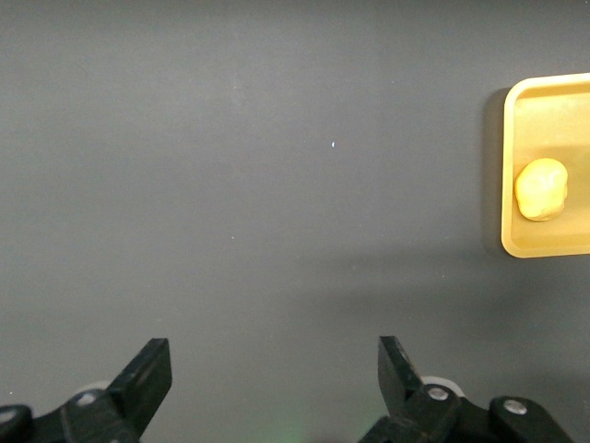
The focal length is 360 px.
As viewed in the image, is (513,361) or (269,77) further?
(513,361)

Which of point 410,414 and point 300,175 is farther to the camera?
point 300,175

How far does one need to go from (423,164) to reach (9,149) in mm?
657

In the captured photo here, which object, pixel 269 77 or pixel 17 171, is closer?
pixel 269 77

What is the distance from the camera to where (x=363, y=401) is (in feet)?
2.068

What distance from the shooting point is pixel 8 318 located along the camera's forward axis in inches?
24.50

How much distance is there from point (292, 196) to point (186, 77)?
242mm

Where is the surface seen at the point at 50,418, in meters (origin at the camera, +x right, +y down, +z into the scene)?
(-0.073, 0.057, 0.104)

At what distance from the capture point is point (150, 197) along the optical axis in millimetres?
575

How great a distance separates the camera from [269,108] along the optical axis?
0.544m

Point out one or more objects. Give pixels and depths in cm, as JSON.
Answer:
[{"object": "tray", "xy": [544, 242], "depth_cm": 55.9}, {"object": "potato", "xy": [542, 189], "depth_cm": 50.9}]

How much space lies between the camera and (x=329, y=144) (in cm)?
55.1

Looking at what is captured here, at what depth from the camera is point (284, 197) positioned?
0.568 m

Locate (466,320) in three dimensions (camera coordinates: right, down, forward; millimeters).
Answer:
(282, 160, 597)

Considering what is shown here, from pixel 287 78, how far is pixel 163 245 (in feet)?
1.087

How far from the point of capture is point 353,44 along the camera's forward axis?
524 mm

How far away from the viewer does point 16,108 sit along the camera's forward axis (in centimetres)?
55.6

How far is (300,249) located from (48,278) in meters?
0.436
